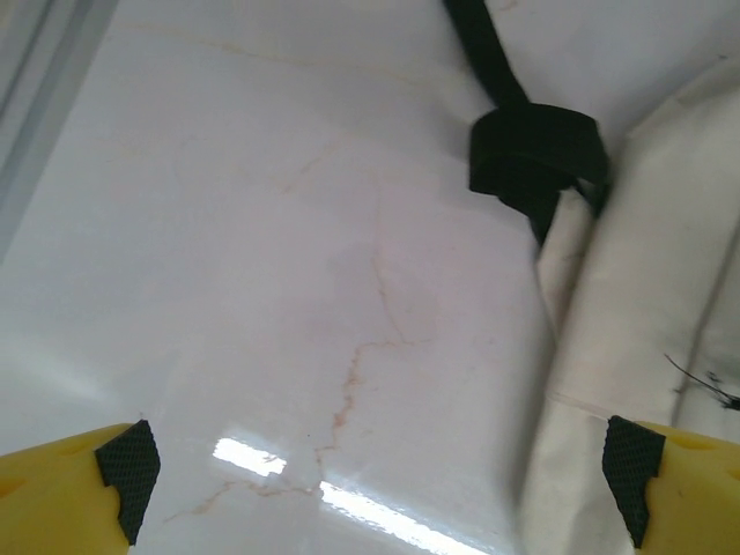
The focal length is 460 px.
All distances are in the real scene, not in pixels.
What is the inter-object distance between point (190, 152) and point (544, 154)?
0.177m

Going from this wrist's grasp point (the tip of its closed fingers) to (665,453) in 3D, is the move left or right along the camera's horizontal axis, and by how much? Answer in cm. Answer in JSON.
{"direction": "right", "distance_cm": 4.8}

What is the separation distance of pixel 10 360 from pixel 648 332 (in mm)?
327

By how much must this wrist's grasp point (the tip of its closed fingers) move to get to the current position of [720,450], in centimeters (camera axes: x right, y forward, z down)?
(5.7, -1.9, -0.6)

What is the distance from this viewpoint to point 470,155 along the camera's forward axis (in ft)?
0.699

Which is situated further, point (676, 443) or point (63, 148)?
point (63, 148)

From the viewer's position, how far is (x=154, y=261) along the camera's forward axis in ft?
0.795

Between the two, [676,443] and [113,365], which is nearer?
[676,443]

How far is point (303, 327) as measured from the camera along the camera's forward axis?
246 millimetres

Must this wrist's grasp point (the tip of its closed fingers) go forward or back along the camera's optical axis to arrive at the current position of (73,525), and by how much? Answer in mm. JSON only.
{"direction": "back", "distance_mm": 22}

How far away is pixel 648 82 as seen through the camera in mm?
245

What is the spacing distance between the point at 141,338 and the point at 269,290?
74 mm

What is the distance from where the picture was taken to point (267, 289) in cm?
24.4

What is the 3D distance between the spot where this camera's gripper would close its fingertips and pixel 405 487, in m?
0.178

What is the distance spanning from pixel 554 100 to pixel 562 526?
22.4 centimetres

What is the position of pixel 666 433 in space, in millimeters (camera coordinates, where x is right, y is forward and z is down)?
(54, 82, 29)

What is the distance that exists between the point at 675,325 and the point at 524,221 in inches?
3.44

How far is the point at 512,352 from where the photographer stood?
249 mm

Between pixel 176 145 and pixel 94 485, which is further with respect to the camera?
pixel 176 145

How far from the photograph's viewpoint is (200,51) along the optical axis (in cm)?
23.9

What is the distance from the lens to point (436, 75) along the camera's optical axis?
0.797 feet

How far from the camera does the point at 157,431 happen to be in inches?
9.67

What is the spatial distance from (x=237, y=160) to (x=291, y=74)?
0.054 meters

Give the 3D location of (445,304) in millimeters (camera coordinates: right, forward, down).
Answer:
(41, 247, 15)

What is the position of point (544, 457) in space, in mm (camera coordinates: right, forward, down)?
(87, 227, 91)
